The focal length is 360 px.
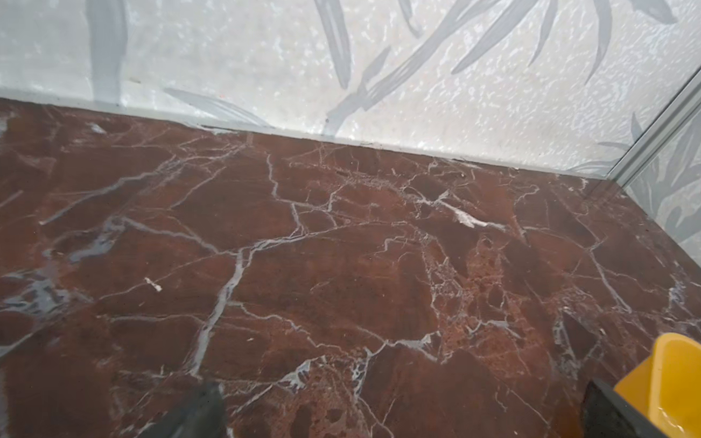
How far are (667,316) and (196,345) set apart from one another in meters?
0.48

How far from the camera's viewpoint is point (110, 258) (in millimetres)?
237

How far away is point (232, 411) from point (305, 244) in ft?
0.38

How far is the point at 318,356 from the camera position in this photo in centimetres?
23.3

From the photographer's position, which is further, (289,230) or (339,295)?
(289,230)

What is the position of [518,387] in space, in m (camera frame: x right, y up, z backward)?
(0.125, -0.116, -0.259)

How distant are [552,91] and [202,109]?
45.6 centimetres

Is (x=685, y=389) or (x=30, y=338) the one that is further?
(x=685, y=389)

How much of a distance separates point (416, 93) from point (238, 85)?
0.654ft

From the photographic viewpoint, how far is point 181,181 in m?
0.29

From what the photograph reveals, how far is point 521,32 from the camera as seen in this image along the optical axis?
0.41 meters

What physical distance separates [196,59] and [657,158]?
76.9 centimetres

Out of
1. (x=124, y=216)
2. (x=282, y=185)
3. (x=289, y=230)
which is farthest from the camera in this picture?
(x=282, y=185)

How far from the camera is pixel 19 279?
0.21 meters

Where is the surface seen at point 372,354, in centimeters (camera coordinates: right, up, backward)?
(1.6, -8.2, -24.4)

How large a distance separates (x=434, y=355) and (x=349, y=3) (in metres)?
0.30

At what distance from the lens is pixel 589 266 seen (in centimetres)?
39.6

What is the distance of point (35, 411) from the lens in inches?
7.17

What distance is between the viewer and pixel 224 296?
241mm

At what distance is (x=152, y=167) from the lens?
0.959 ft

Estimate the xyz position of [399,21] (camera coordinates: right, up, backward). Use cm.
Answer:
(5.2, 19.2, -36.2)

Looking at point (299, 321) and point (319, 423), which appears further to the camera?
point (299, 321)

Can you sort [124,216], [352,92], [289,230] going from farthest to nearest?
[352,92] → [289,230] → [124,216]
